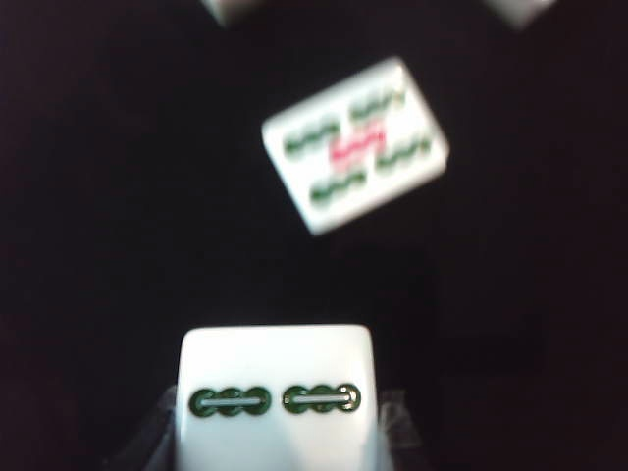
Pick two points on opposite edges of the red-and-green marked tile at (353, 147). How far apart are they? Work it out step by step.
Physical size: about 4.6 cm
Edge pixels: (284, 183), (429, 108)
Size in the image = sqrt((429 - 284)^2 + (183 - 108)^2) = 163 px
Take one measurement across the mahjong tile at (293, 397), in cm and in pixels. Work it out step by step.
Physical size: about 4.2 cm
Edge pixels: (176, 397), (376, 397)
Size in the image = 376 - 176 = 200 px
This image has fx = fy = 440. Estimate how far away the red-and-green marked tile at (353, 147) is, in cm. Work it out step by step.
Distance from the camera = focal length * physical size / size in the image = 440 * 4.6 / 163 = 12.4 cm
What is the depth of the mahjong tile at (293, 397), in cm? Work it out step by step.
Distance from the camera = focal length * physical size / size in the image = 440 * 4.2 / 200 = 9.2 cm
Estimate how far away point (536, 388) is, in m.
0.147
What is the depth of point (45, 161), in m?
0.143
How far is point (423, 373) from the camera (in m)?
0.146
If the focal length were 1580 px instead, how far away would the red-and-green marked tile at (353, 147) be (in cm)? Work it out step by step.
Distance from the camera = focal length * physical size / size in the image = 1580 * 4.6 / 163 = 44.6 cm
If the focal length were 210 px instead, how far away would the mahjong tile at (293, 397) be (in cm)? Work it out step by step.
Distance from the camera = focal length * physical size / size in the image = 210 * 4.2 / 200 = 4.4 cm
